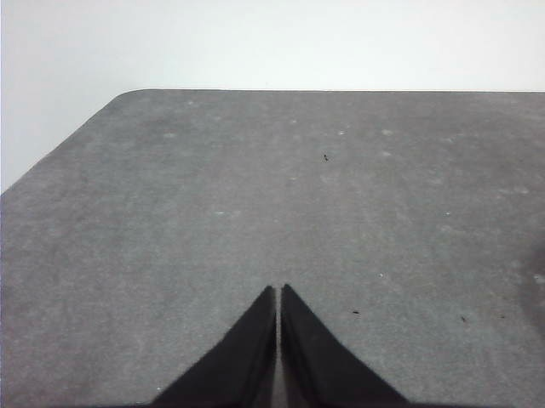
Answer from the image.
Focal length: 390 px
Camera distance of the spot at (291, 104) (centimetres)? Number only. 63.8
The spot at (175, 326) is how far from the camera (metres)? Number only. 0.258
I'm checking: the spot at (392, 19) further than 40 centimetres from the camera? Yes
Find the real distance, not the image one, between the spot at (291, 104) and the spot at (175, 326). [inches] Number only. 18.2
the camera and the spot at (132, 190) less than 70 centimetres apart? Yes
